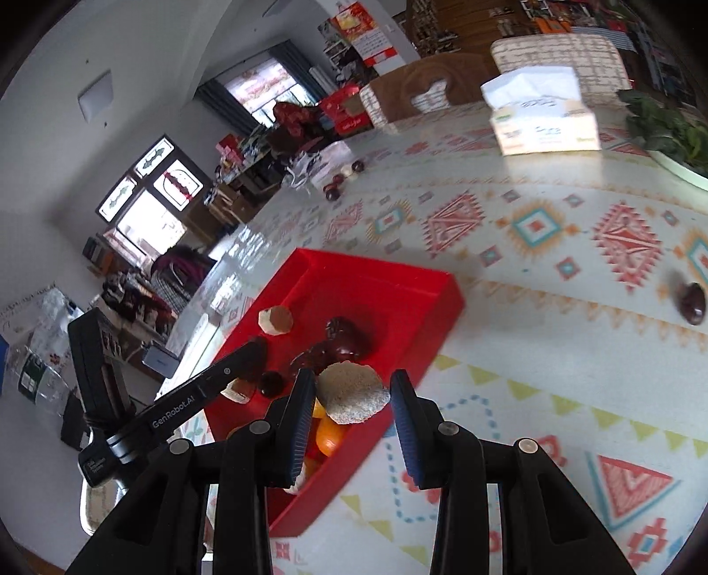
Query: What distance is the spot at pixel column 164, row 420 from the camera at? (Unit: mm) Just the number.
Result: 121
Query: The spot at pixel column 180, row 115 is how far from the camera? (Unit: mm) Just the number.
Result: 3635
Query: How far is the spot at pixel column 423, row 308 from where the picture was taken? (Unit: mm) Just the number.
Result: 218
